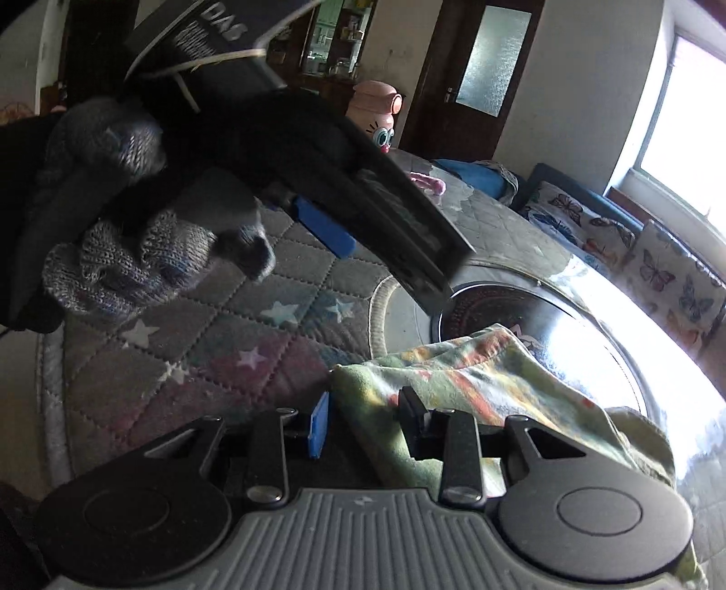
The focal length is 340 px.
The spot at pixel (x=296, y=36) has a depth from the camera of 136.7 inches.
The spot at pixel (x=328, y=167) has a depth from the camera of 3.7 inches.
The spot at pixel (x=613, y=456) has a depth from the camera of 6.4 inches.
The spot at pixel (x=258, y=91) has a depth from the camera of 3.3 inches.
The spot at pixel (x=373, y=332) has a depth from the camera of 9.1 inches.
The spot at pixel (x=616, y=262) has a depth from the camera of 52.7 inches.
